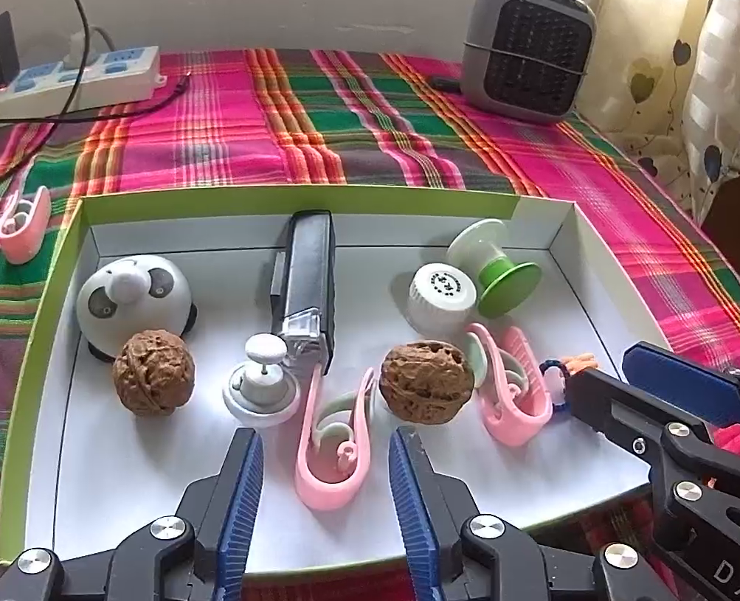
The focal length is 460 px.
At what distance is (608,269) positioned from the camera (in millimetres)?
202

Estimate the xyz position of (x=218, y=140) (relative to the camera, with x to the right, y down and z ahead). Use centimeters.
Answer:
(-9.6, -10.5, 27.1)

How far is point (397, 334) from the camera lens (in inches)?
7.32

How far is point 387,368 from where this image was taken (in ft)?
0.501

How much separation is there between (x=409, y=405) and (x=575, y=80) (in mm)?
364

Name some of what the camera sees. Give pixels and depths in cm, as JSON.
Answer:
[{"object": "pink clip", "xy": [336, 466], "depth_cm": 13.4}, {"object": "walnut", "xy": [426, 381], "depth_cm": 14.5}, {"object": "shallow box", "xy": [52, 299], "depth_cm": 12.9}]

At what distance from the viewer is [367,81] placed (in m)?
0.382

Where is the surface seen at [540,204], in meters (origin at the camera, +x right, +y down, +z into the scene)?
(0.088, -0.050, 0.220)

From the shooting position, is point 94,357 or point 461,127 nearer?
point 94,357

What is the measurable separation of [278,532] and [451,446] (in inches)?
2.68

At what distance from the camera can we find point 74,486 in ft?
0.381

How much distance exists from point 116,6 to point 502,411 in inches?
21.22

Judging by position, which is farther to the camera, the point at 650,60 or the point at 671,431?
the point at 650,60

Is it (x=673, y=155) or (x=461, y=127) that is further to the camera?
(x=673, y=155)

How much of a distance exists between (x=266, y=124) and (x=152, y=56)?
5.33 inches

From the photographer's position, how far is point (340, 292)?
0.195m

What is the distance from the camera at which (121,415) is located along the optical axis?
137 mm

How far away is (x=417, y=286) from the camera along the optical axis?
18.0 cm
